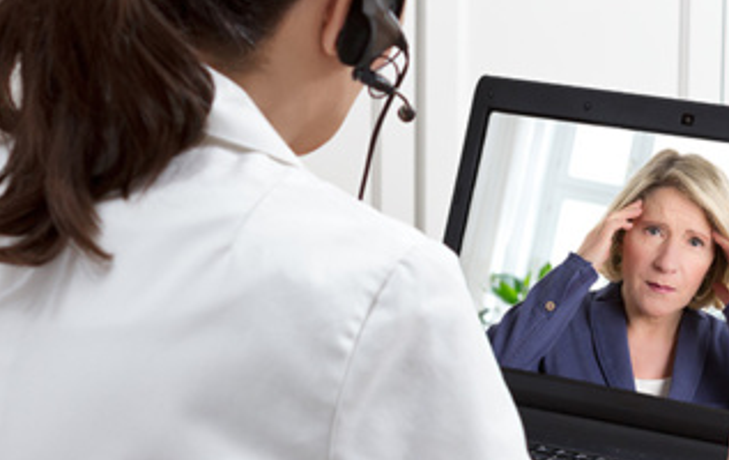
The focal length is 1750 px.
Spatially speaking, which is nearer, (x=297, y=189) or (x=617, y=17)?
(x=297, y=189)

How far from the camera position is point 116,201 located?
2.79ft

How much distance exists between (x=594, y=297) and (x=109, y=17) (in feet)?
2.38

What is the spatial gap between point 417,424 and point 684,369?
661 mm

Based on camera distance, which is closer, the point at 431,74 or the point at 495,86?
the point at 495,86

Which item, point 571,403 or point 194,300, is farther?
point 571,403

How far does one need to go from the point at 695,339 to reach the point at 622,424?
96 mm

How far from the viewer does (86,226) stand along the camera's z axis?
0.83m

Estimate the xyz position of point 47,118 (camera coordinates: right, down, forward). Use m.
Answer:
(-0.16, -0.05, 0.86)

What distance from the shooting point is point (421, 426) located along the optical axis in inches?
31.8

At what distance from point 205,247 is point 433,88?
6.43 feet

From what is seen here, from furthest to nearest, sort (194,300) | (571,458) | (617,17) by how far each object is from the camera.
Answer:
(617,17), (571,458), (194,300)

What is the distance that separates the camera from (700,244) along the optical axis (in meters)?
1.46

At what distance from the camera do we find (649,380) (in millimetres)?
1440

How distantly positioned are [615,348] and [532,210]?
138 millimetres

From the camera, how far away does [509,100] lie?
1.54 m

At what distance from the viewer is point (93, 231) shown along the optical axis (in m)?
0.84

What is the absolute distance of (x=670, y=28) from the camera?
2.73 meters

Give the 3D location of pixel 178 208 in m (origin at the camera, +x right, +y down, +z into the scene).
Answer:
(-0.09, -0.01, 0.84)

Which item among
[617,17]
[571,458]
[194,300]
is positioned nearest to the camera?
[194,300]

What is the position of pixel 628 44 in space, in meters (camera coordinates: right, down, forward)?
(0.42, -0.29, 2.74)

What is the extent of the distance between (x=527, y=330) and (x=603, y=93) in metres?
0.22

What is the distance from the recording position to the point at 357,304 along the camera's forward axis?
80cm
